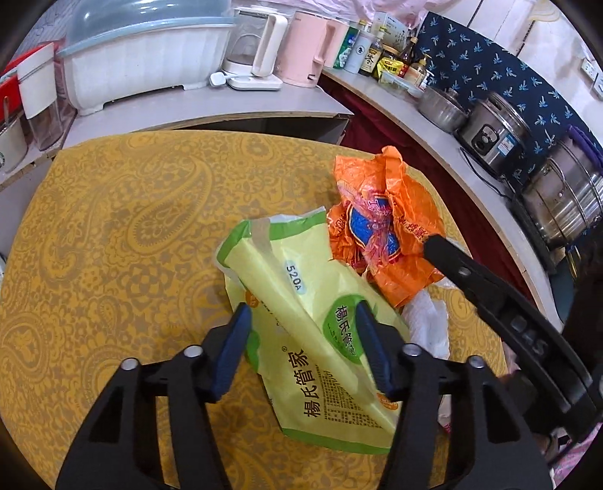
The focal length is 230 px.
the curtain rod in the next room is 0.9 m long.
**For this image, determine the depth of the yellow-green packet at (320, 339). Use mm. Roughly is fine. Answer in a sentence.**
Its depth is about 90 millimetres.

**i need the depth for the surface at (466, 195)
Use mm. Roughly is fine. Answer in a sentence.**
Its depth is about 449 millimetres.

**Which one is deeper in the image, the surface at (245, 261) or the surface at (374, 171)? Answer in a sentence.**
The surface at (374, 171) is further.

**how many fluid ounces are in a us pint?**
16 fluid ounces

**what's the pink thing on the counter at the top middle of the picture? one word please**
kettle

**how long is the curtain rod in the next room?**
the curtain rod is 0.9 m long.

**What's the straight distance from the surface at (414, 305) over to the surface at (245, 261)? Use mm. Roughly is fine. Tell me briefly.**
166 millimetres

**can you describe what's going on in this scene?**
a black gripper is reaching over a table with a patterned cloth, where some crumpled plastic packaging is lying. behind it there are counters crowded with kitchen things like pots, bottles and small appliances. it looks like a home kitchen or dining area.

